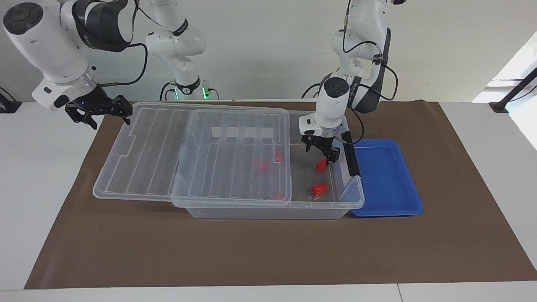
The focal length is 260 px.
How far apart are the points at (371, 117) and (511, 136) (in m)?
0.63
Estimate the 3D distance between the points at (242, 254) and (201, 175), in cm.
29.0
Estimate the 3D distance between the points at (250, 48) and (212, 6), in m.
0.33
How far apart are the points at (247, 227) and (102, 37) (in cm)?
66.8
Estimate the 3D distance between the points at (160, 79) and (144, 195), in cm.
136.2
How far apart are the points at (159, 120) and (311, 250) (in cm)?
69.3
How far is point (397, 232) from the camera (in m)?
0.89
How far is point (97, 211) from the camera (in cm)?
90.7
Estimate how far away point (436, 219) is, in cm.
91.8
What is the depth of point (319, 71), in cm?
187.5
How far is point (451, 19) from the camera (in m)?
1.60
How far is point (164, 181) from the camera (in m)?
0.77
